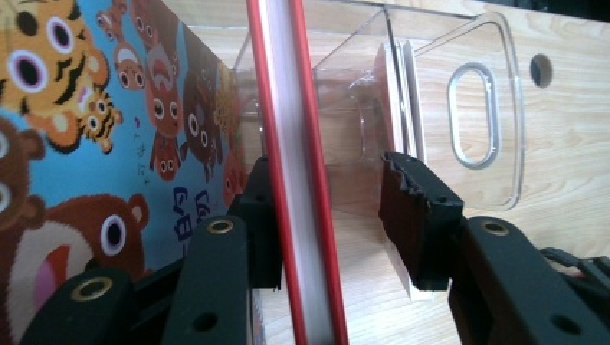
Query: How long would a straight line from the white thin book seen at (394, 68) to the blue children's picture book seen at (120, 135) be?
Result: About 0.163 meters
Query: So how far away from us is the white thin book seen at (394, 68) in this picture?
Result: About 0.199 meters
